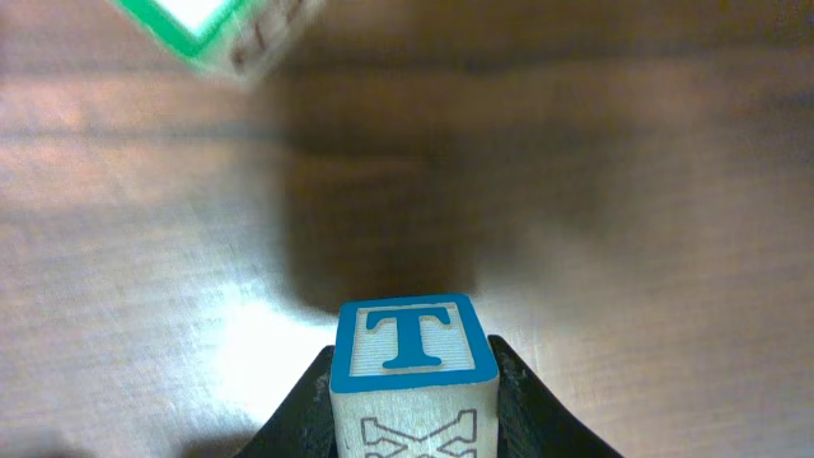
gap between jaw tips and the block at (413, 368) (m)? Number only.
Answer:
0.026
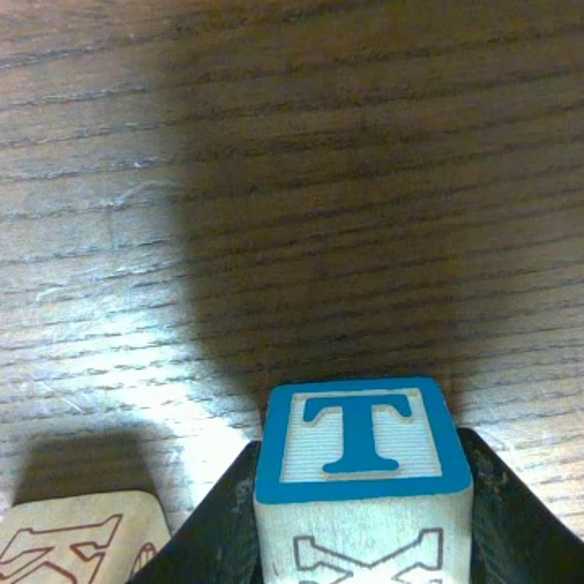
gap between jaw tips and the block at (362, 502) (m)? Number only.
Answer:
0.028
